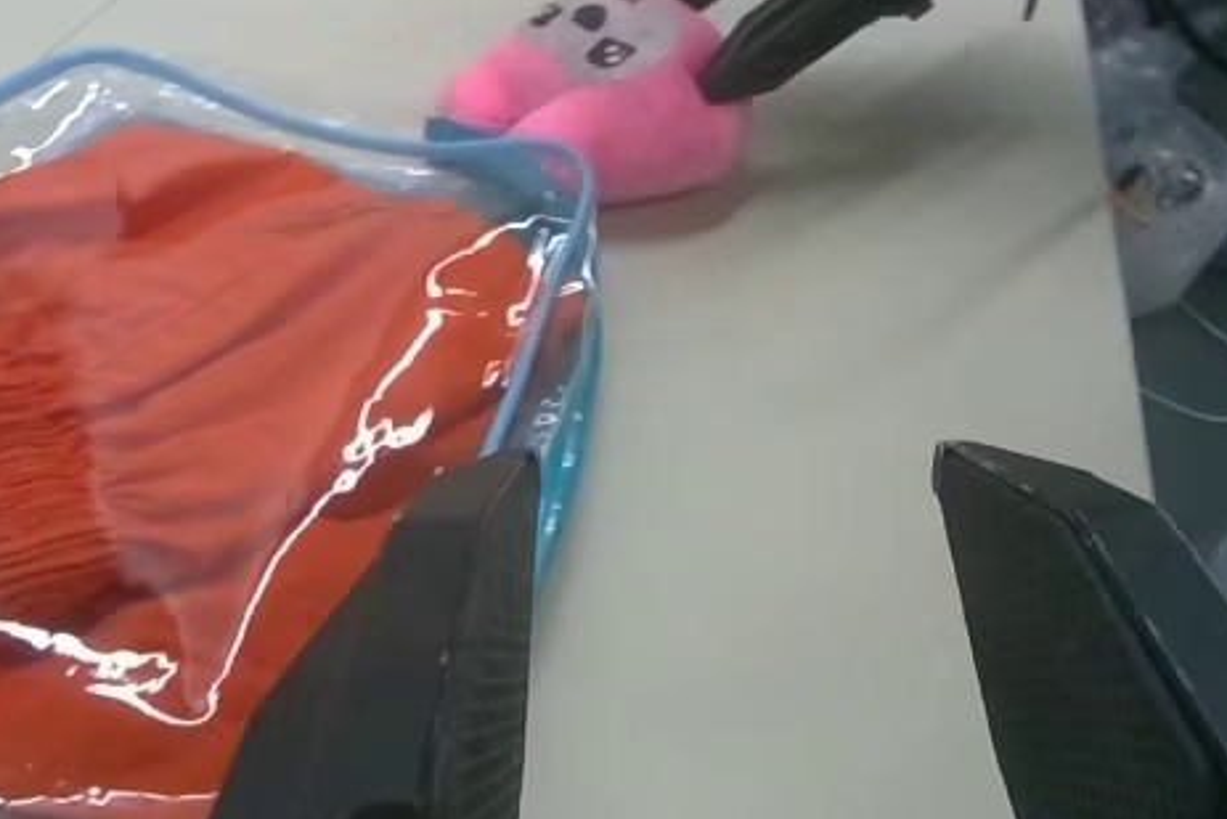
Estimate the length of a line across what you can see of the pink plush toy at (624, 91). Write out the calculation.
Real size ≈ 8.1 cm
Edge pixels: (514, 32), (738, 153)
Size in the image = √((738 - 514)² + (153 - 32)²) = 255 px
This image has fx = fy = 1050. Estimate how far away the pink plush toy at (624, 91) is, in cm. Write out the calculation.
Depth = focal length · real size / size in the image = 1050 · 8.1 / 255 = 33.4 cm
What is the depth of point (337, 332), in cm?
24.9
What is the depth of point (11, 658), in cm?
19.7
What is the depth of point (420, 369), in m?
0.243
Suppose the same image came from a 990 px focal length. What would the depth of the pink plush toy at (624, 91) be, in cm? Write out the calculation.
Depth = focal length · real size / size in the image = 990 · 8.1 / 255 = 31.4 cm
